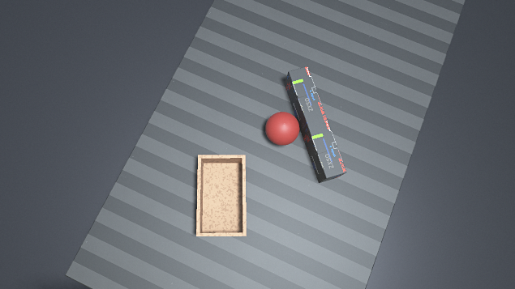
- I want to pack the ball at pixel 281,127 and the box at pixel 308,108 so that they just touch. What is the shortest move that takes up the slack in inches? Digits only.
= 0.3
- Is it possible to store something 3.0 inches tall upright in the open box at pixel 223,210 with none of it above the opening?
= No.
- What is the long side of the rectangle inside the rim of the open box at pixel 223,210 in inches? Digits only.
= 5.3
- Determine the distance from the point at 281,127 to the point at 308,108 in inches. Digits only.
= 2.5
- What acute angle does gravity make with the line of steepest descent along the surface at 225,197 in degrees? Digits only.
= 90
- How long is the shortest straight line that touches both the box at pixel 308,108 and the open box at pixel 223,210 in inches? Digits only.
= 5.0
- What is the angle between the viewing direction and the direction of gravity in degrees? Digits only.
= 13
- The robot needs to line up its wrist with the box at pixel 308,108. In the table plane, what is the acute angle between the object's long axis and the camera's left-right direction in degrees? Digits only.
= 73
